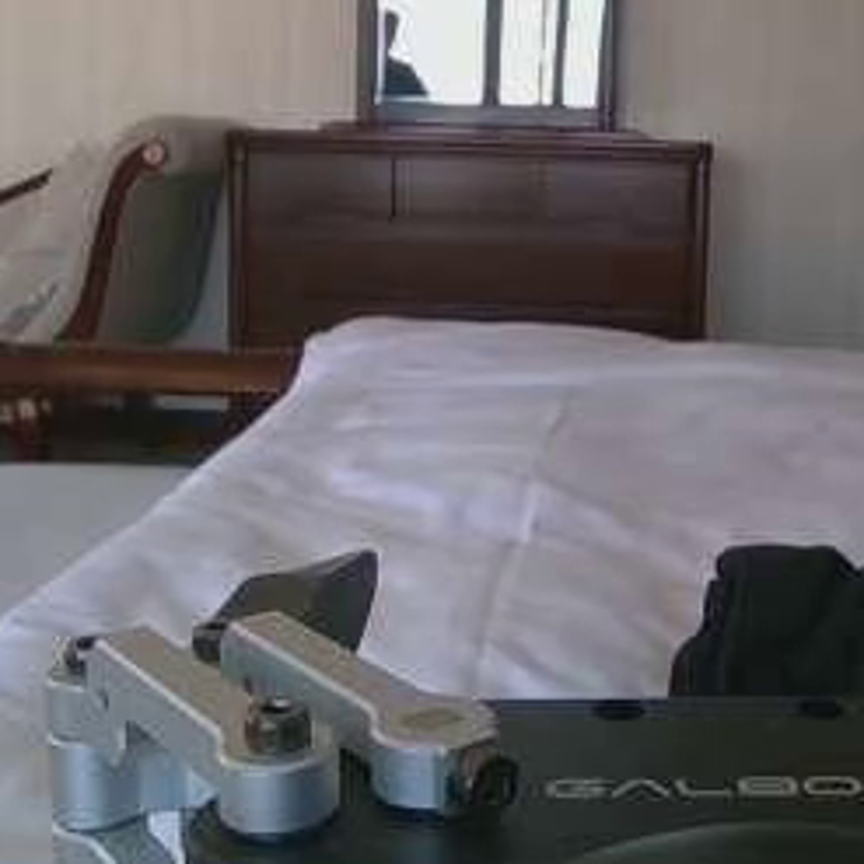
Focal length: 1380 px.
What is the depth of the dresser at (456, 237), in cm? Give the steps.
Actual span ≈ 111.1 cm
Opposite edges: (232, 237), (704, 237)
Span in the image = 704 - 232 = 472 px
Distance from the camera = focal length · actual span / span in the image = 1380 · 111.1 / 472 = 324.8 cm
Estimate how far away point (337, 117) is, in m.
3.69
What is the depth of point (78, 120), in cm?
369.0
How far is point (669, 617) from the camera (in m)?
0.76
